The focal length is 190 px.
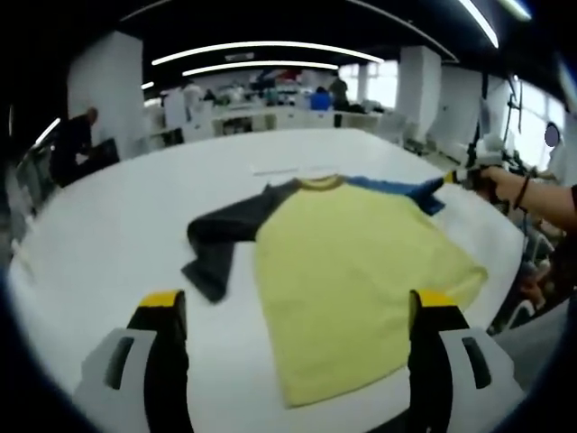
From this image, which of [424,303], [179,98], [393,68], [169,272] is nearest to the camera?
[424,303]

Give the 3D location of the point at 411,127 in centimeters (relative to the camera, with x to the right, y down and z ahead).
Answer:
(221.0, -158.9, 290.4)

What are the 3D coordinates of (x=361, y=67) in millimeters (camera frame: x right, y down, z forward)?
(2077, -4549, 4526)

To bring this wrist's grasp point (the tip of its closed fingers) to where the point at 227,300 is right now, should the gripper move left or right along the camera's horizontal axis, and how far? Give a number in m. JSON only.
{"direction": "left", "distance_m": 0.083}

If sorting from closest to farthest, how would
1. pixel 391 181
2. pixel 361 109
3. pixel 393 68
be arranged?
pixel 391 181 < pixel 361 109 < pixel 393 68

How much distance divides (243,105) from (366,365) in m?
5.608

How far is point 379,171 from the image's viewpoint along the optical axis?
557 mm

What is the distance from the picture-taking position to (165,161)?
0.697 m

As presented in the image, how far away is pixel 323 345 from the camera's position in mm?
167

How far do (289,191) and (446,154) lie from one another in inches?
178.49

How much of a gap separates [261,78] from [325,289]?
6.358 meters

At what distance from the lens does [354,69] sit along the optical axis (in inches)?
183.99

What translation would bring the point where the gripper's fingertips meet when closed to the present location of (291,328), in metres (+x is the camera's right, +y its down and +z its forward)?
(-0.002, 0.081, 0.062)

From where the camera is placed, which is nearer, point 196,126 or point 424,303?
point 424,303

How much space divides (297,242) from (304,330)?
144 millimetres

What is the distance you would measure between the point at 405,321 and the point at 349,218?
214 mm

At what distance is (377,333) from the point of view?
17.3 centimetres

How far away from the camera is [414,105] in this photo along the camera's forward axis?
10.247 ft

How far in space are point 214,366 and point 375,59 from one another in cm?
639.3

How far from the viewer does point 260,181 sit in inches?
19.07

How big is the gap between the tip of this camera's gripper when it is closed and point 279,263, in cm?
14.5

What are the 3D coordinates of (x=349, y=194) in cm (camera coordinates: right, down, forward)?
(12.4, -3.9, 42.6)

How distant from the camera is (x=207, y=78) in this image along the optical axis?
441.6 centimetres

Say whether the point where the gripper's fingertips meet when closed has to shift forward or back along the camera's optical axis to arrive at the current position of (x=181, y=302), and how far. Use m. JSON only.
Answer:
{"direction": "back", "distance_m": 0.040}

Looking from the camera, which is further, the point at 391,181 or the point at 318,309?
the point at 391,181

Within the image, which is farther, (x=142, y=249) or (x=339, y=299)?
(x=142, y=249)

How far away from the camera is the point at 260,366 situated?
14.7 cm
